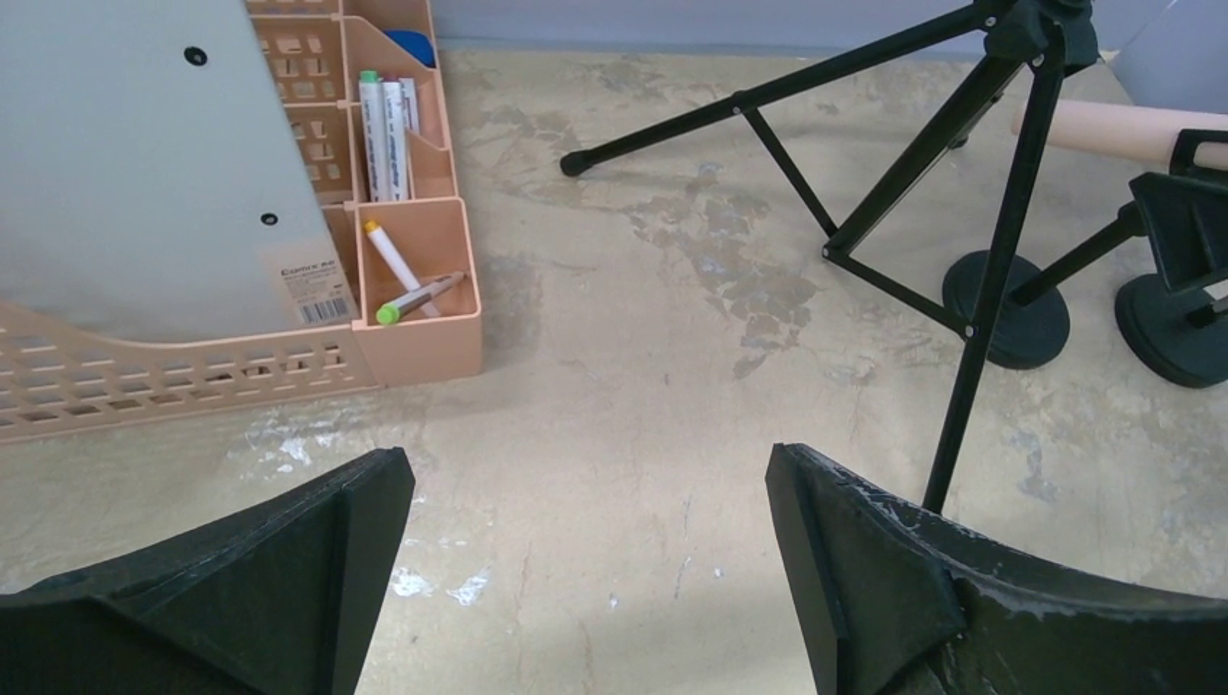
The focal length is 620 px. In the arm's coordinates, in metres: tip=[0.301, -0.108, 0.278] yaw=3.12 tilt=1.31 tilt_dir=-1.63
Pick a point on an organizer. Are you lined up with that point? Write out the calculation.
Organizer: pixel (83, 380)
Going straight down, the gripper lands at: (533, 587)
Gap right in the picture ≈ -0.243 m
Gap up in the picture ≈ 0.087 m
Picture right, in the arm's axes = (cos(yaw), sin(yaw)) = (cos(3.12), sin(3.12)) = (-1.000, 0.022)
Picture up, in the arm's axes = (-sin(yaw), cos(yaw)) = (-0.022, -1.000)
Move = gap right × picture right + gap up × picture up = -0.243 × (-1.000, 0.022) + 0.087 × (-0.022, -1.000) = (0.241, -0.092) m
Target = tip + move = (0.301, -0.108) + (0.241, -0.092) = (0.542, -0.200) m
Length of the move = √(0.241² + (-0.092)²) = 0.258 m
Lined up (within 0.02 m)? 0.258 ≥ 0.02, so no
